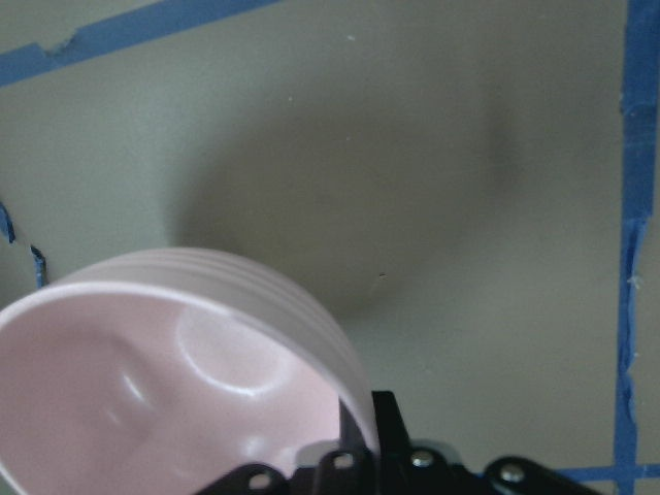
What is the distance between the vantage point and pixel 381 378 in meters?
0.221

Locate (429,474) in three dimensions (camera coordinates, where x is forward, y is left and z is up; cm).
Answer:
(10.7, -2.2, -5.1)

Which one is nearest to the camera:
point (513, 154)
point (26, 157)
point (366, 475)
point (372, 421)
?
point (366, 475)

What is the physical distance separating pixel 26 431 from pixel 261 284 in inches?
3.53

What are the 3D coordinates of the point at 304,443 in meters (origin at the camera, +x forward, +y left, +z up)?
(0.178, 0.010, -0.072)

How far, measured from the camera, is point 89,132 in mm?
178

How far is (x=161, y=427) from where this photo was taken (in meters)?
0.178

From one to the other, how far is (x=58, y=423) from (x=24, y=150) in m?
0.105

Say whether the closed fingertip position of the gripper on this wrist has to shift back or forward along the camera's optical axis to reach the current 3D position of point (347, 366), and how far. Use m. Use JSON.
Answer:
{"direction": "back", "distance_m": 0.034}

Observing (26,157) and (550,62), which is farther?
(26,157)

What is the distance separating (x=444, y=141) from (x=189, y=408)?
0.137m

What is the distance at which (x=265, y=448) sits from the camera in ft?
0.601

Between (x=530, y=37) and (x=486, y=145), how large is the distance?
0.035 meters

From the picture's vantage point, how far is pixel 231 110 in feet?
0.549

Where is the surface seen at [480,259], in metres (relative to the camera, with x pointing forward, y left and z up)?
(0.183, -0.057, -0.004)

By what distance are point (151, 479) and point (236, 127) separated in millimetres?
128

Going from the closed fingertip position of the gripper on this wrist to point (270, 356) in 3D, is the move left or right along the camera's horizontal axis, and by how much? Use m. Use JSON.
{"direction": "left", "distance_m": 0.036}

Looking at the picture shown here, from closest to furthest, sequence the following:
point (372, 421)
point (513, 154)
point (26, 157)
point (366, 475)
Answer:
point (366, 475)
point (372, 421)
point (513, 154)
point (26, 157)

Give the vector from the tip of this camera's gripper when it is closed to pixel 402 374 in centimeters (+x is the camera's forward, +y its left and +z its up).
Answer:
(5.7, -2.0, 0.1)

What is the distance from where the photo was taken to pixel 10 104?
17.7 centimetres

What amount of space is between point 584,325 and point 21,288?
248 mm

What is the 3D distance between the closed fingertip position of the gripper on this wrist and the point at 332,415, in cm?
1.6

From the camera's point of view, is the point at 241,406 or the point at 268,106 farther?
the point at 241,406

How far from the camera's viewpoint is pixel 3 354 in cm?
13.4

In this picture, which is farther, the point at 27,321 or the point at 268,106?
the point at 268,106

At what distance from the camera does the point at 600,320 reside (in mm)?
190

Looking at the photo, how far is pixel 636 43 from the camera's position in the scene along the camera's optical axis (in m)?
0.141
